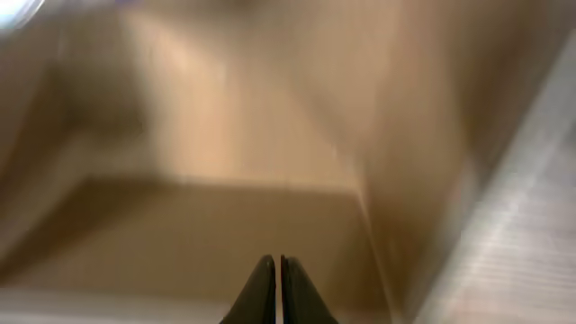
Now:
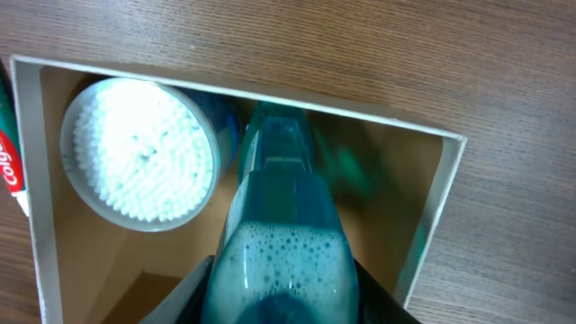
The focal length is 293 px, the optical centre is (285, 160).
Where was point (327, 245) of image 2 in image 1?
moved
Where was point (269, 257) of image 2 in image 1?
moved
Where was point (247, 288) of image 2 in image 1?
moved
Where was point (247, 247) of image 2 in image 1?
moved
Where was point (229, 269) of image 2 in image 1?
moved
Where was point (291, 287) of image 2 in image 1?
moved
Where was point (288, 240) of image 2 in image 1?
moved
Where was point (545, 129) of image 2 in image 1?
out of view
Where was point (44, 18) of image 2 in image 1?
out of view
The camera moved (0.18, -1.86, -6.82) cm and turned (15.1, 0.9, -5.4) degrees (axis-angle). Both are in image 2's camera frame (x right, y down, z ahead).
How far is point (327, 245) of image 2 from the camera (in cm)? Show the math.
Same point in image 1: it moved, so can't triangulate
Estimated depth ≈ 6.8 cm
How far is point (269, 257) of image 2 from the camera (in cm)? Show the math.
Same point in image 1: it moved, so can't triangulate
Estimated depth ≈ 6.6 cm
